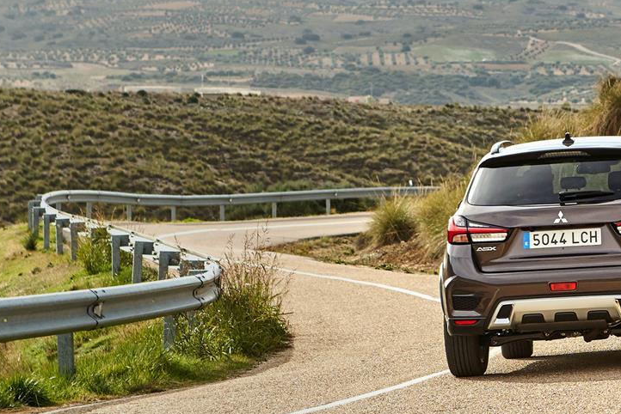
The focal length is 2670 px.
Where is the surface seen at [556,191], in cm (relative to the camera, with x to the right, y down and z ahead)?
(195, -12, 2114)

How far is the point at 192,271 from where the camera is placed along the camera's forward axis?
29.5 metres

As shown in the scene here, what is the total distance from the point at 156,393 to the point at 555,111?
35856 mm

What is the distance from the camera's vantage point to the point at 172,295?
87.9ft

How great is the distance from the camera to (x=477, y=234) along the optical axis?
20.7 m

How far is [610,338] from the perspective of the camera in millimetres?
28179

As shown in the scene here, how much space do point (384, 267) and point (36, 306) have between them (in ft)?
89.7

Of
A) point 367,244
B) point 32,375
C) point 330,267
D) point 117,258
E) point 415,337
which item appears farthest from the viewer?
point 367,244

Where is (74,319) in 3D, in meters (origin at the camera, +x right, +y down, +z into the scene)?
(-2.06, 0.99, 23.37)

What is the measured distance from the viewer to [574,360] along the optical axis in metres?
24.0

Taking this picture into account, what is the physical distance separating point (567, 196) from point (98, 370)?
5.74 m

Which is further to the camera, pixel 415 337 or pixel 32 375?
pixel 415 337

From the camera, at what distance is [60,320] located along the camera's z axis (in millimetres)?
22999

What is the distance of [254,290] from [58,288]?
12.5 meters

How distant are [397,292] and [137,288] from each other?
13851mm

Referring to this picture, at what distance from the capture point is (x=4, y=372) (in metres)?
26.9

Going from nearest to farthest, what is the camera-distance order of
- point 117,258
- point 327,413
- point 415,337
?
1. point 327,413
2. point 415,337
3. point 117,258

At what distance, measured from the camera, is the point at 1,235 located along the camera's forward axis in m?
65.3

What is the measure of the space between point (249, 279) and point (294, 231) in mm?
37370

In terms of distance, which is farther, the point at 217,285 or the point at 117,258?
the point at 117,258

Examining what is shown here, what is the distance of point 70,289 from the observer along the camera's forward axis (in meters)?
40.0

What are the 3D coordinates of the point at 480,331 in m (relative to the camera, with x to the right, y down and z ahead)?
(1.31, 0.96, 20.56)

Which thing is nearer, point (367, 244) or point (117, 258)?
point (117, 258)
